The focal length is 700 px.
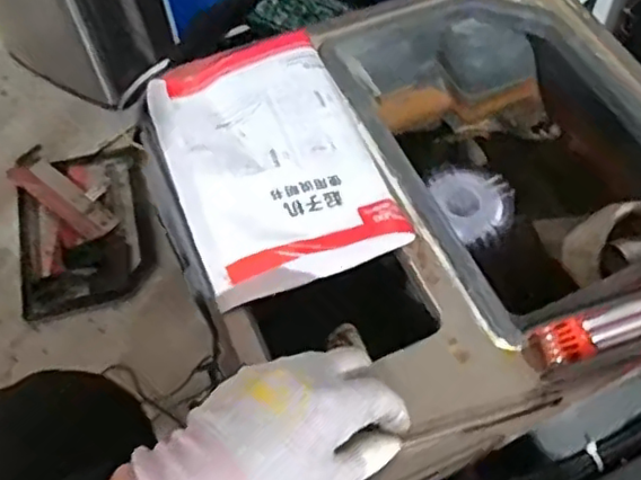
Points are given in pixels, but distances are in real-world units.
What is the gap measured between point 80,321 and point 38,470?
0.598m

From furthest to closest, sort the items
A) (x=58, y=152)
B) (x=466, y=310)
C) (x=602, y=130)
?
(x=58, y=152)
(x=602, y=130)
(x=466, y=310)

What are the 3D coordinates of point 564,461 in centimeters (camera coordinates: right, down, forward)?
(14.3, 13.0, 39.9)

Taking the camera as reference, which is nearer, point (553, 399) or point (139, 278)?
point (553, 399)

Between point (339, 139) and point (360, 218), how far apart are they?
6.7cm

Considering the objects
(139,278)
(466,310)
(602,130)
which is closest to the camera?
(466,310)

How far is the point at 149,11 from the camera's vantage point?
4.129 ft

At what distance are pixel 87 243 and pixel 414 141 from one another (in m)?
0.678

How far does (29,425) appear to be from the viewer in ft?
1.762

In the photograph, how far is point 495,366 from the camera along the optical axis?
428 millimetres

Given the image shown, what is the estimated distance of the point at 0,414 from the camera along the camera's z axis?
52.7 cm

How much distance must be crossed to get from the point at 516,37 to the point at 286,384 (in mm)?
442

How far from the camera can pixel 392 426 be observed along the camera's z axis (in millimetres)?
375

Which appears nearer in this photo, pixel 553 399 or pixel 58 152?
pixel 553 399

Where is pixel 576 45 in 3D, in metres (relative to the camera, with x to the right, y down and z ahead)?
(0.214, -0.164, 0.562)

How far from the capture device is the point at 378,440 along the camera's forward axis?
375 mm

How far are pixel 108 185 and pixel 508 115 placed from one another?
27.79 inches

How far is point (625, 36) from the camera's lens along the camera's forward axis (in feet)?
3.233

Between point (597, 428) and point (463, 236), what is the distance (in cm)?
18.7

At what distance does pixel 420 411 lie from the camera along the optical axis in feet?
1.346

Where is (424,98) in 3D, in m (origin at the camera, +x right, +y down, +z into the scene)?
(0.103, -0.140, 0.677)

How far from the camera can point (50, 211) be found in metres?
1.214

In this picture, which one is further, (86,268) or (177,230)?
(86,268)
